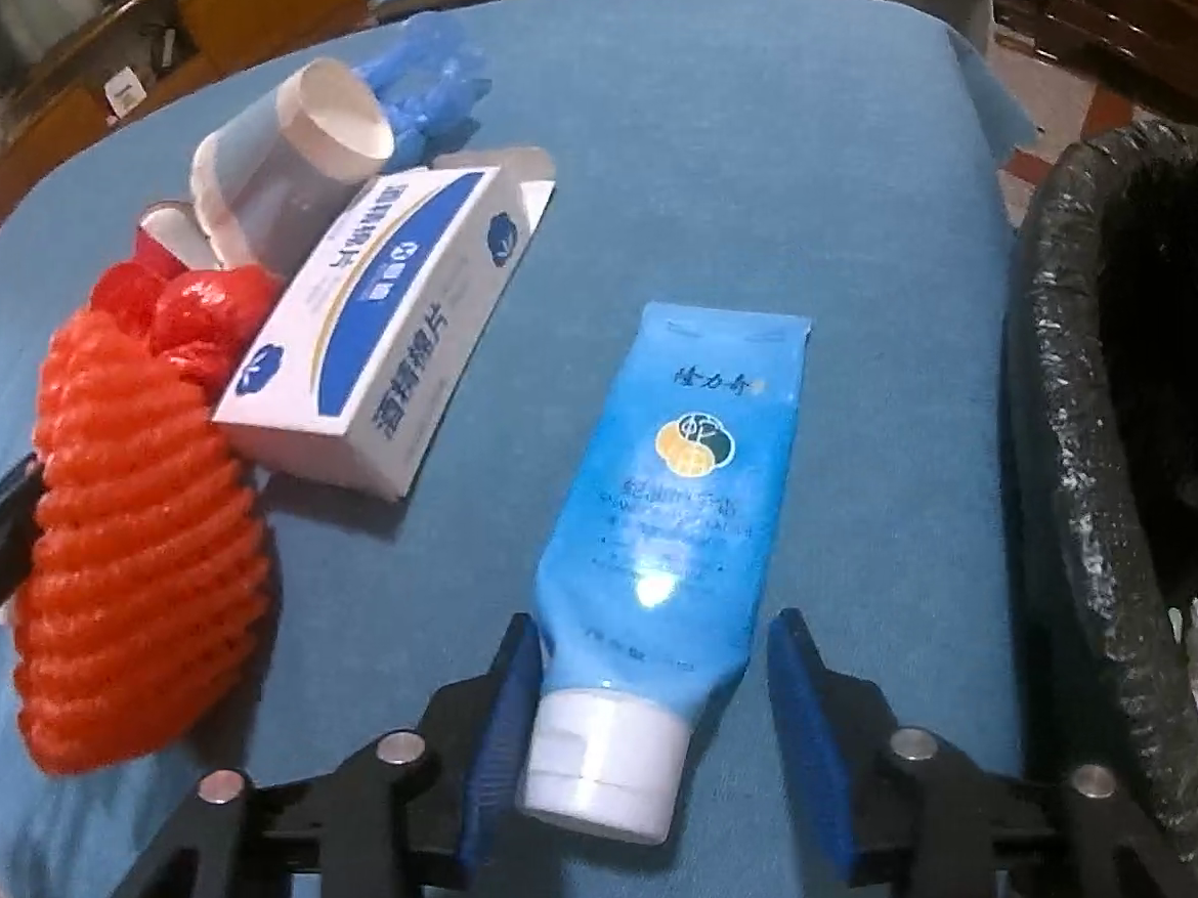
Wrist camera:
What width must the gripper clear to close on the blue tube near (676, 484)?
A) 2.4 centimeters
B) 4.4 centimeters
B) 4.4 centimeters
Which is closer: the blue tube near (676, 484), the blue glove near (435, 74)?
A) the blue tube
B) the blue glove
A) the blue tube
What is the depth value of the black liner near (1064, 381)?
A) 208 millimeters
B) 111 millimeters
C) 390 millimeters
B) 111 millimeters
